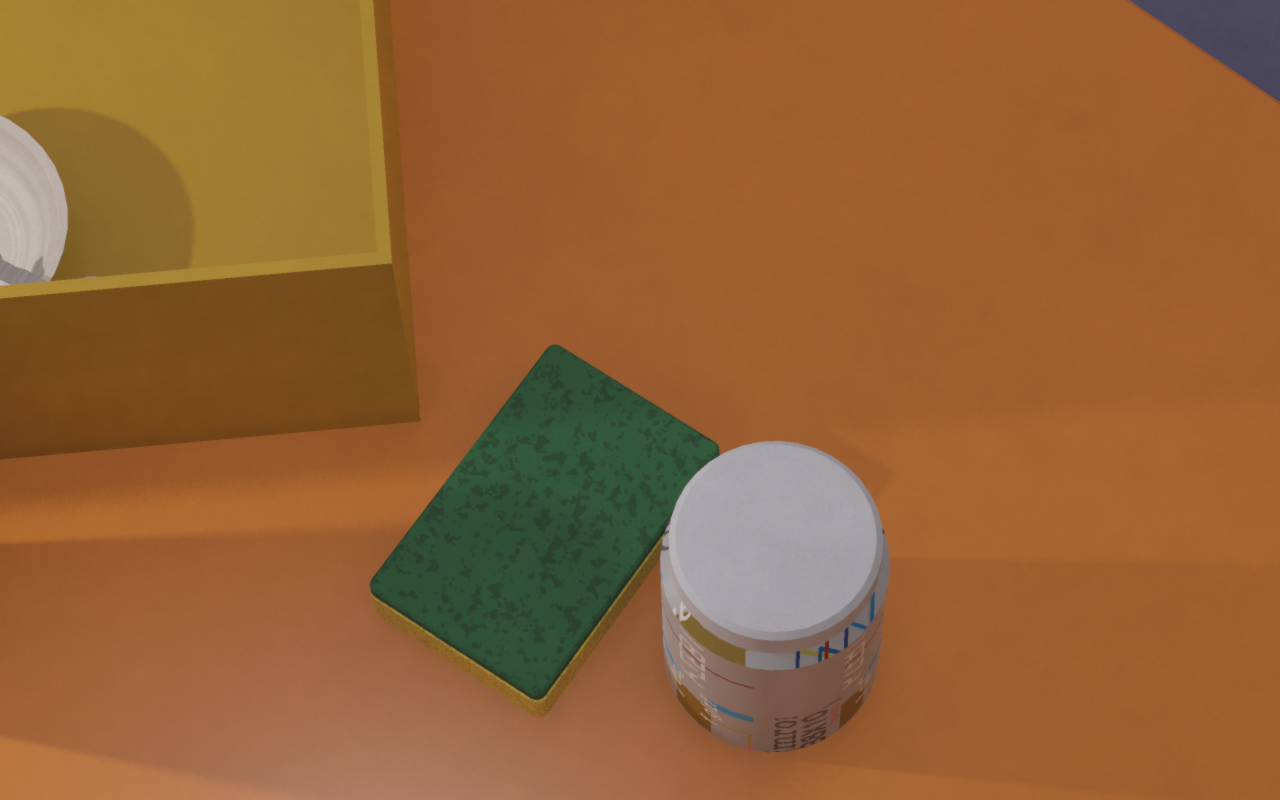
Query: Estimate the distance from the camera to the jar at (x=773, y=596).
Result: 1096 mm.
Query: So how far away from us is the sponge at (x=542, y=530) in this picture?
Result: 1190 mm.
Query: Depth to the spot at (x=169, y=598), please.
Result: 1209 mm.
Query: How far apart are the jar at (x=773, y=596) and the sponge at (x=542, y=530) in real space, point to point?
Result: 119 mm.
